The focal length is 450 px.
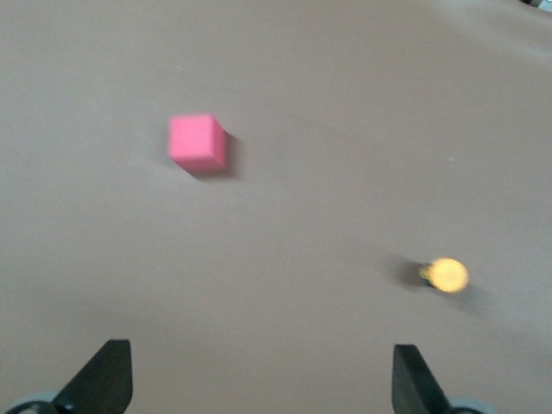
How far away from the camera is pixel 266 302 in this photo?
1.981 ft

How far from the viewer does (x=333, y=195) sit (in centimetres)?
61.4

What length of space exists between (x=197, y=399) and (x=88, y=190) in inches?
13.50

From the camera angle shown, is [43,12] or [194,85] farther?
[43,12]

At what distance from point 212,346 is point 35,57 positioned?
554 mm

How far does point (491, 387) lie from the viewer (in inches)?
21.19

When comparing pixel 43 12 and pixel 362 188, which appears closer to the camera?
pixel 362 188

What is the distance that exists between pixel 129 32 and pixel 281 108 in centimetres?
29.0

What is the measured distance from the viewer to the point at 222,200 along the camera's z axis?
640 millimetres

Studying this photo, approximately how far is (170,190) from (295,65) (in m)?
0.26

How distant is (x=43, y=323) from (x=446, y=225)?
23.07 inches

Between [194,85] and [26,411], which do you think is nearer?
[26,411]

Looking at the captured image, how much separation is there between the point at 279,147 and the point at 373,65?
0.595 ft

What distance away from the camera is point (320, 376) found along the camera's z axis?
0.57 m

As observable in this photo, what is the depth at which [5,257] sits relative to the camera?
682 mm

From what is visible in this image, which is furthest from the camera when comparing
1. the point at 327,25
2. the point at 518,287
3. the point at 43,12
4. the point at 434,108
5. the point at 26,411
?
the point at 43,12

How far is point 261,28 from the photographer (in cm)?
67.9

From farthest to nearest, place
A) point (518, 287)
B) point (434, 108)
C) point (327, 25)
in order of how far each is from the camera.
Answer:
point (327, 25), point (434, 108), point (518, 287)

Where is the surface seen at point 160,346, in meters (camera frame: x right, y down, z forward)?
(-0.159, 0.192, 0.618)

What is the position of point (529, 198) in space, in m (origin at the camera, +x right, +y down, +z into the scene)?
(0.333, -0.011, 0.569)

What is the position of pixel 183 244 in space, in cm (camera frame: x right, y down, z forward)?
(-13.2, 5.4, 63.8)

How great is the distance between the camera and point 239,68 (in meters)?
0.67

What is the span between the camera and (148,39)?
0.71 meters
